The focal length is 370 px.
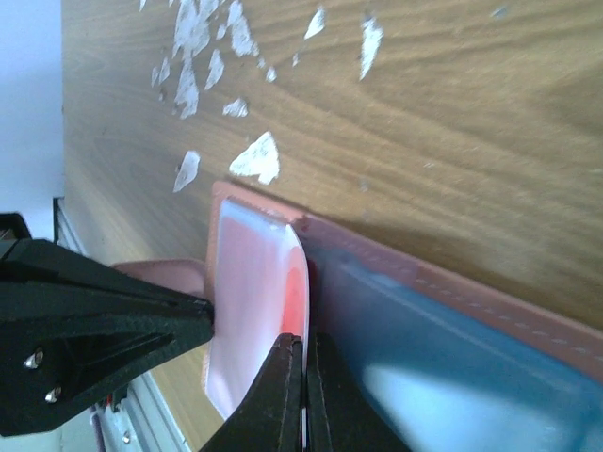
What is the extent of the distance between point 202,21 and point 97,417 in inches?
16.42

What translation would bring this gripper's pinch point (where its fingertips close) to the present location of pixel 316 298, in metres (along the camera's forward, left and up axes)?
(0.014, -0.003, 0.012)

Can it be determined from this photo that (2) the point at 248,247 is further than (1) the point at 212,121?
No

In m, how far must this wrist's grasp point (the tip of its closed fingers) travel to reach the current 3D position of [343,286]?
0.021

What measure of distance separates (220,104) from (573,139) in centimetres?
13.2

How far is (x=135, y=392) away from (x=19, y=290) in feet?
0.665

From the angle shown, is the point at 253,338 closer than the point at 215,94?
Yes

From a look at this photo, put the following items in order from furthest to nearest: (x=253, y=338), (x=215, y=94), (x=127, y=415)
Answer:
(x=127, y=415) → (x=215, y=94) → (x=253, y=338)

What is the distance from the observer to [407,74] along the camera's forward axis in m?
0.087

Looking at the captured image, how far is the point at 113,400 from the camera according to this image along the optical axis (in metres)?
0.312

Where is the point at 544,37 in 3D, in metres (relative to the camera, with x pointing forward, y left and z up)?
(0.065, -0.043, 0.034)

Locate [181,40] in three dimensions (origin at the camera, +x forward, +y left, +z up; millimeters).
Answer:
(186, 62, 95)

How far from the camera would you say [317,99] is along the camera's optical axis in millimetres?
112

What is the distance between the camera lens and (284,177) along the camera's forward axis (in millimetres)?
126

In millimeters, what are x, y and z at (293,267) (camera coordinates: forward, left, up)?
(116, 3, -13)

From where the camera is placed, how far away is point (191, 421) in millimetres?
205

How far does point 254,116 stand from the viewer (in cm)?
13.8

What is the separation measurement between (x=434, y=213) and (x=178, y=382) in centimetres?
19.4

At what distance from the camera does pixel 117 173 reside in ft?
0.965

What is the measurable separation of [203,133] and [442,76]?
0.120 metres

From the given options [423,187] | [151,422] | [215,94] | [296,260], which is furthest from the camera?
[151,422]

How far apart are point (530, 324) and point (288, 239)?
0.071 m

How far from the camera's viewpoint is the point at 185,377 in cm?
20.8

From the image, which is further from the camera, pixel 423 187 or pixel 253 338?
pixel 253 338

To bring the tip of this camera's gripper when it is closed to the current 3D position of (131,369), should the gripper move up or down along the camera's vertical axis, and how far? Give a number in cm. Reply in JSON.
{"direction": "down", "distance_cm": 2.6}

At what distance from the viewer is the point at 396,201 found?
0.300 feet

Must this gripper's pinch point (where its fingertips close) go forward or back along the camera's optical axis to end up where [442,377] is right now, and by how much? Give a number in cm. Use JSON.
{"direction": "back", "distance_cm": 1.7}
